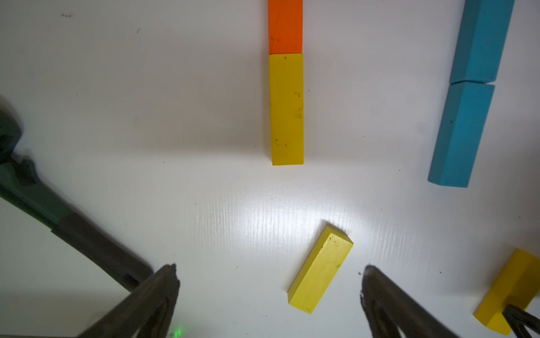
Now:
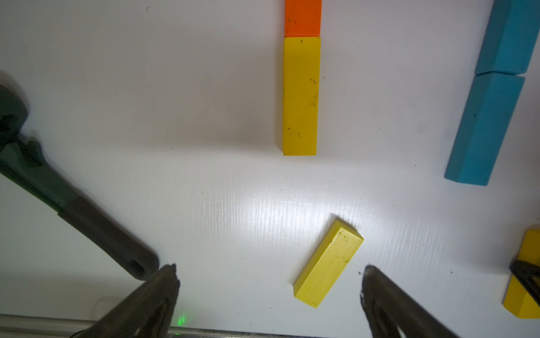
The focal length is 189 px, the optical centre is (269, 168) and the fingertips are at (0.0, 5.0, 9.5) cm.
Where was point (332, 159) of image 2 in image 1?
[320, 165]
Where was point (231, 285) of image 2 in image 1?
[227, 294]
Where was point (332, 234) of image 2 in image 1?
[323, 239]
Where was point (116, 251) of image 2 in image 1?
[111, 266]
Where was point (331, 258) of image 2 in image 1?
[322, 263]
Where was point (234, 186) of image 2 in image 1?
[226, 196]
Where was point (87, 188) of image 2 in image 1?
[80, 203]
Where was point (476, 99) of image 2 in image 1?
[452, 106]
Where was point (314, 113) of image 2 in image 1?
[300, 125]
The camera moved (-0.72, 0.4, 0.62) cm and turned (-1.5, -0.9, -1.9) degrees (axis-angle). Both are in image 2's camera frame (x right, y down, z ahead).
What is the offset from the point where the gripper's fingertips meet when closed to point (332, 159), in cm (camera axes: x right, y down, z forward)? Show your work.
Match in image 1: (320, 165)
Lens distortion: small
Without the rotation = (320, 165) rotated by (1.5, 0.9, 1.9) degrees = (323, 162)
Disparity in x = 323 - 332 = -9 px, too small to triangulate
Depth: about 18.5 cm
Right of the camera = (x - centre x) * depth / focal length = (332 - 269) * 18.5 / 189 = 6.2 cm
Down from the camera = (y - centre y) * depth / focal length = (159 - 168) * 18.5 / 189 = -0.9 cm
From the fingertips = (right, down, depth) - fingertips = (6.2, -0.9, 18.5) - (0.0, 5.0, 9.5) = (6.2, -5.9, 9.0) cm
Between the fingers? no
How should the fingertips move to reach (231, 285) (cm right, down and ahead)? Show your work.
Match in image 1: (227, 294)
Lens distortion: small
Without the rotation = (227, 294) rotated by (1.5, 0.9, 1.9) degrees = (227, 285)
Disparity in x = 227 - 231 = -4 px, too small to triangulate
Depth: about 21.4 cm
Right of the camera: about -4.4 cm
Down from the camera: about 12.4 cm
From the fingertips = (right, down, depth) - fingertips = (-4.4, 12.4, 21.4) - (0.0, 5.0, 9.5) = (-4.4, 7.4, 11.9) cm
Between the fingers? no
